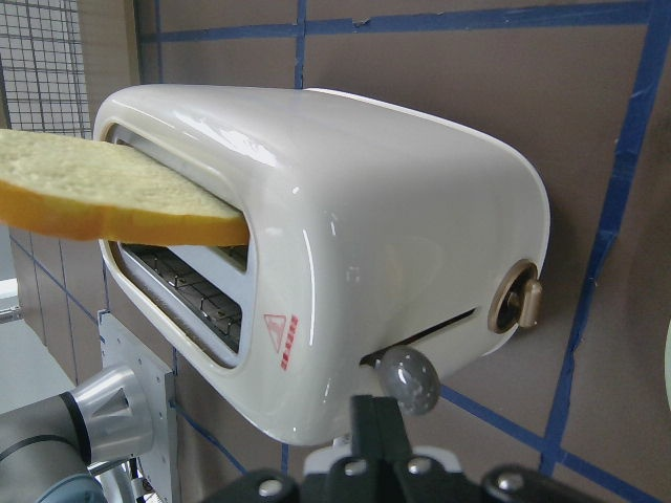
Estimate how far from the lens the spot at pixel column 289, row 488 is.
Its depth is about 10.4 centimetres.
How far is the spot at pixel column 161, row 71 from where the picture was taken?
About 54.3 centimetres.
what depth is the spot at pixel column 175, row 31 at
Roughly 50.6 centimetres.
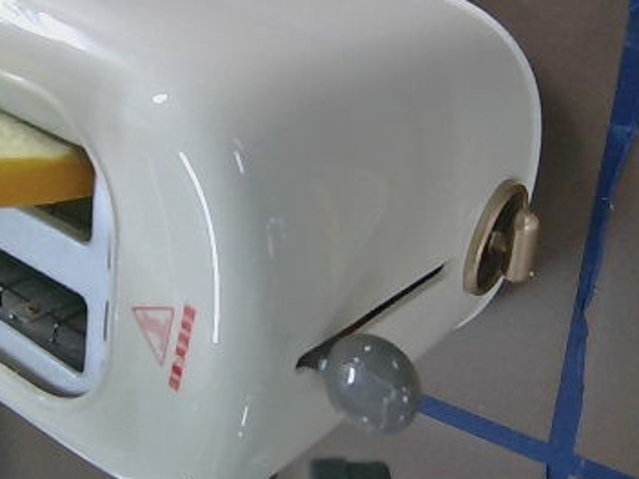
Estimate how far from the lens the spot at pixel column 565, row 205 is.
Its depth is about 30.4 centimetres.
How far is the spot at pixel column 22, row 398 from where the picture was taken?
About 24.3 centimetres.
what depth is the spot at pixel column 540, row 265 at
Roughly 31.7 centimetres.
